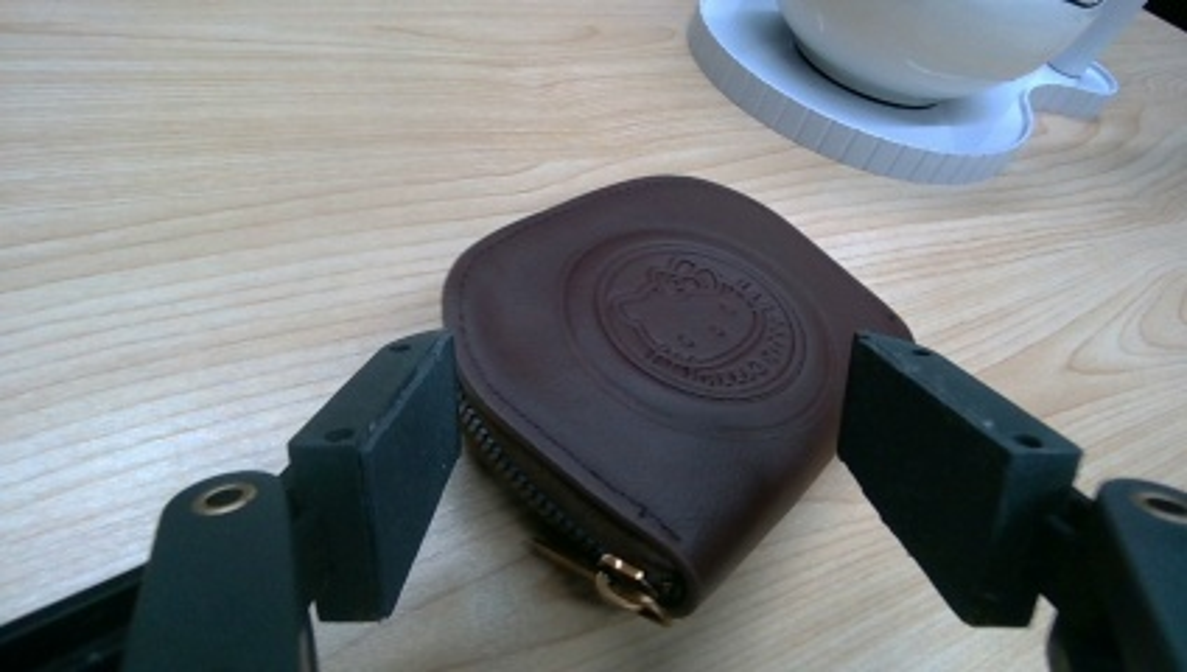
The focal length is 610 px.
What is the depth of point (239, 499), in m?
0.065
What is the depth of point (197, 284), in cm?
15.0
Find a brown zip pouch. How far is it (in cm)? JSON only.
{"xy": [656, 317], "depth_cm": 13.6}
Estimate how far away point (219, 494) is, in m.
0.066
